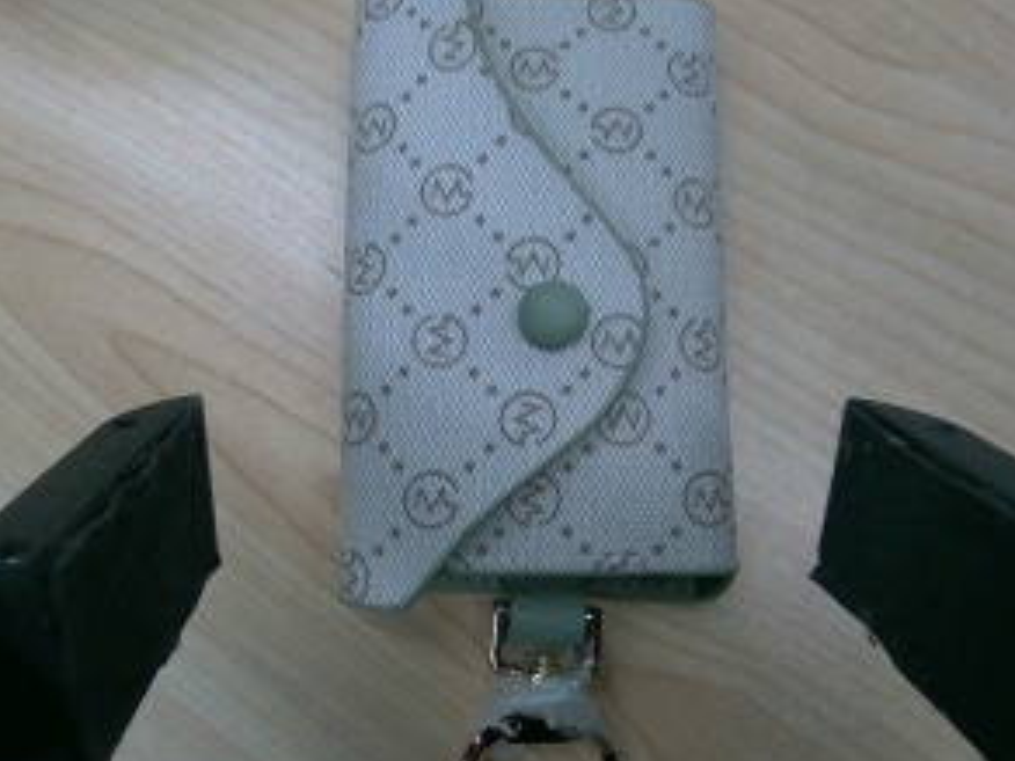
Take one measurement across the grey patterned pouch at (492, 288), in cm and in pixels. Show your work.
Real size ≈ 5.9 cm
Endpoints: (349, 288), (721, 288)
Size in pixels = 721 - 349 = 372 px
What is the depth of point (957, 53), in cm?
14.5
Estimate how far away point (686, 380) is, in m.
0.116
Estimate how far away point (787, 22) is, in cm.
14.7
